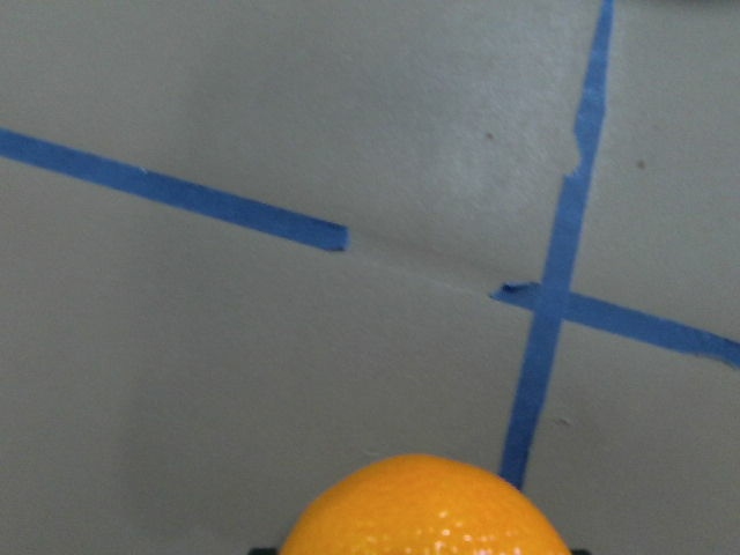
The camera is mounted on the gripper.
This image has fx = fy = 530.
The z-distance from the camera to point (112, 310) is 17.8 cm.
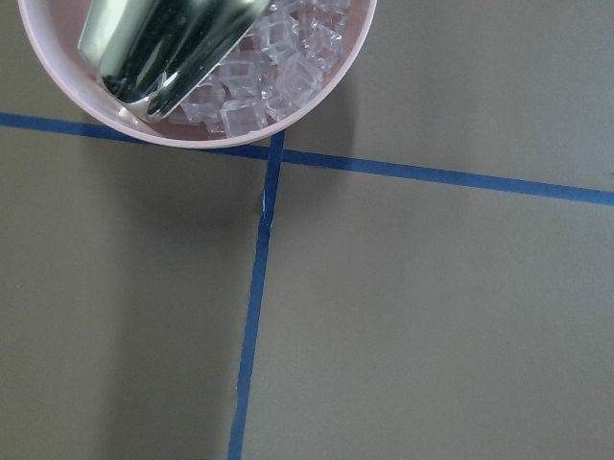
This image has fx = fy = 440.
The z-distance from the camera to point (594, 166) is 34.0 cm.
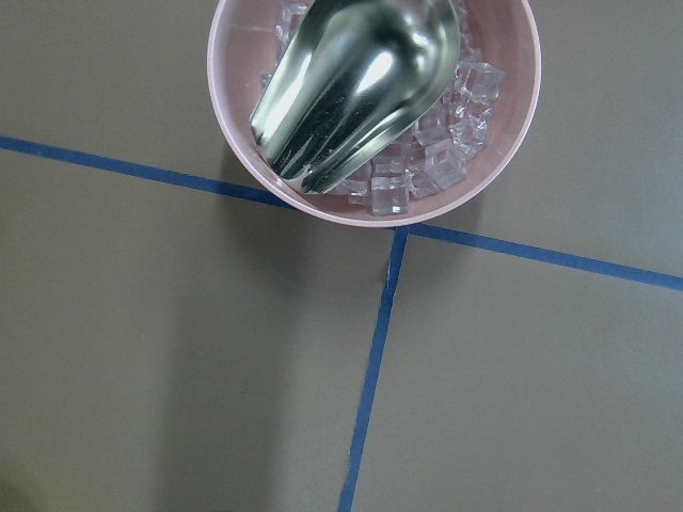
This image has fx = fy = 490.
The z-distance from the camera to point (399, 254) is 38.8 cm.
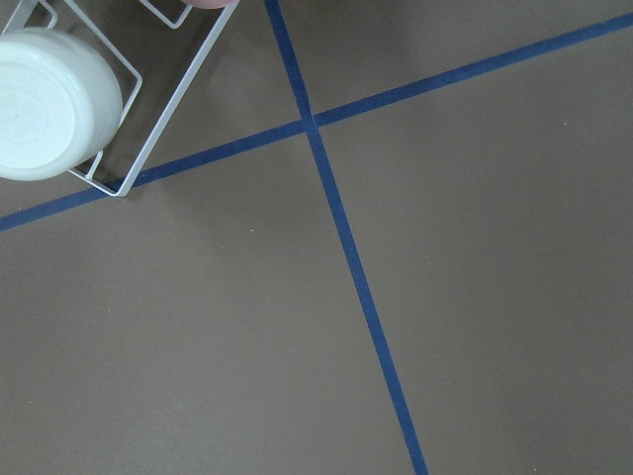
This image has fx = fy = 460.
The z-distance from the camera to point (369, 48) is 34.6 cm.
